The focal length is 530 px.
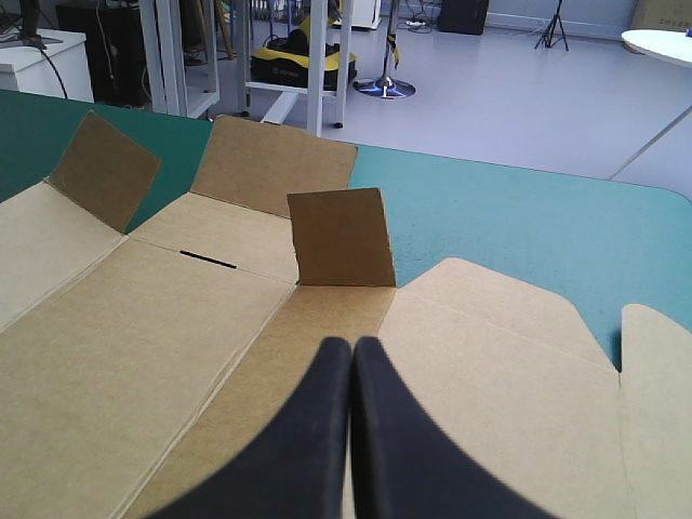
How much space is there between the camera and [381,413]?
86 millimetres

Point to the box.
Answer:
(130, 347)

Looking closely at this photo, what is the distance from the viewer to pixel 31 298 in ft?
1.424

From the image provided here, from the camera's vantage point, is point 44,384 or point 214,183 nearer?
point 44,384

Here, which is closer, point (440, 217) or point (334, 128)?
point (440, 217)

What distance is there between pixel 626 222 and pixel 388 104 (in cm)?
236.4

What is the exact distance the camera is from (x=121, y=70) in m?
2.310

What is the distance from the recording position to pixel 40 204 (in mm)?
538

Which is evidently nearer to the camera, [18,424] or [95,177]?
[18,424]

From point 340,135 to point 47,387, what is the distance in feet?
7.103

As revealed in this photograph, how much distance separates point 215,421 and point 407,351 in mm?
155

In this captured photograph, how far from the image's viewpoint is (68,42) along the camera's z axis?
1730 mm

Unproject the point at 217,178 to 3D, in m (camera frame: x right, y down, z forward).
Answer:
(-0.144, -0.063, 0.609)

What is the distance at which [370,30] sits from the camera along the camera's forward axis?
4366 mm

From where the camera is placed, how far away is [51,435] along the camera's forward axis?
1.086ft

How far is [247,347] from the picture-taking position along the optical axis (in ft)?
1.346

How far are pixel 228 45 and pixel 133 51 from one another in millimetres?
979

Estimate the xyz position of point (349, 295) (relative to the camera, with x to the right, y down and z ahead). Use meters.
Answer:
(0.005, 0.055, 0.478)
